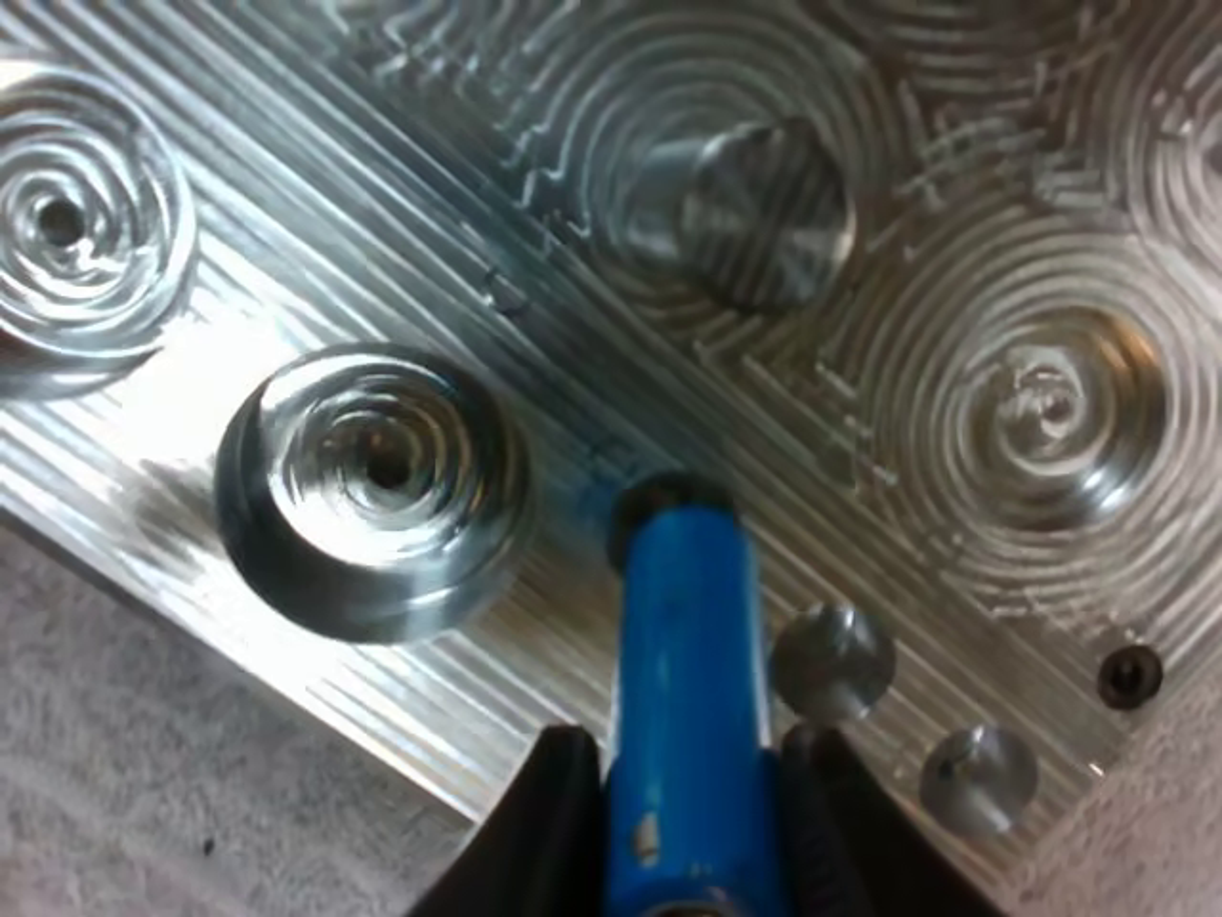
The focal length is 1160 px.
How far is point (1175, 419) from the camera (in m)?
0.164
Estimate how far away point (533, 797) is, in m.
0.092
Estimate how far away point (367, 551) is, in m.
0.156
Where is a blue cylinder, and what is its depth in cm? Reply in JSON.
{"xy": [694, 772], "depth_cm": 10.0}
